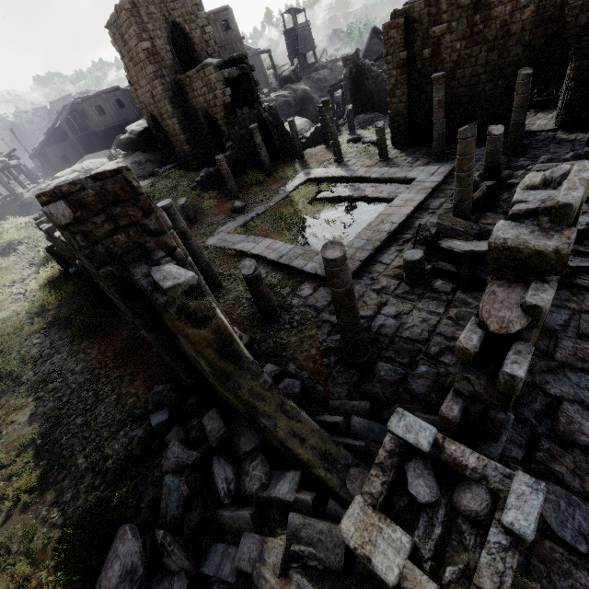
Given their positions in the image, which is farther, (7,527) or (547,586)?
(7,527)

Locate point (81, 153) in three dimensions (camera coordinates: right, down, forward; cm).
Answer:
(-2385, -1581, 3297)

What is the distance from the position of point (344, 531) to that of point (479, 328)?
2746 millimetres

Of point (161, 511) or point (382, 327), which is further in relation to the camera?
point (382, 327)

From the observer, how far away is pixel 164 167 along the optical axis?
2642cm

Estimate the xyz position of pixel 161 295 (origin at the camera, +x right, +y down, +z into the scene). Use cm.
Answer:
(-211, 2, 467)

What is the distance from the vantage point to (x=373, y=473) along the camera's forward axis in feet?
10.9

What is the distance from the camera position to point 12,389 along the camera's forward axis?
970 centimetres

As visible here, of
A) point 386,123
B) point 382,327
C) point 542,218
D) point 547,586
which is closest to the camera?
point 542,218

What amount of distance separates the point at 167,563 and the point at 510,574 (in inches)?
191

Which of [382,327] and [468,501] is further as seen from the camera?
[382,327]

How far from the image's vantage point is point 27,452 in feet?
25.2

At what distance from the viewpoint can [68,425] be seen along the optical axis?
811cm

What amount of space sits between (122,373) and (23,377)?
3960 mm

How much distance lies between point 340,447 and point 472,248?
21.5 feet

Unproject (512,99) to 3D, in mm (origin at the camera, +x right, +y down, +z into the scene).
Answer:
(11213, -10028, 15172)

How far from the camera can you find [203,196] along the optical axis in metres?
20.0

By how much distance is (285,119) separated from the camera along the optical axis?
3312 cm

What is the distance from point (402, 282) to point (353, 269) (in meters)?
1.73

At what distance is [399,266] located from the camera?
10.1 metres

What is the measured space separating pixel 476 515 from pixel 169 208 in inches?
414

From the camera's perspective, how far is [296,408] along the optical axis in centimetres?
553

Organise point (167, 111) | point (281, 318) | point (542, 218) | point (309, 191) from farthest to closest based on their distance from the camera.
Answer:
1. point (167, 111)
2. point (309, 191)
3. point (281, 318)
4. point (542, 218)
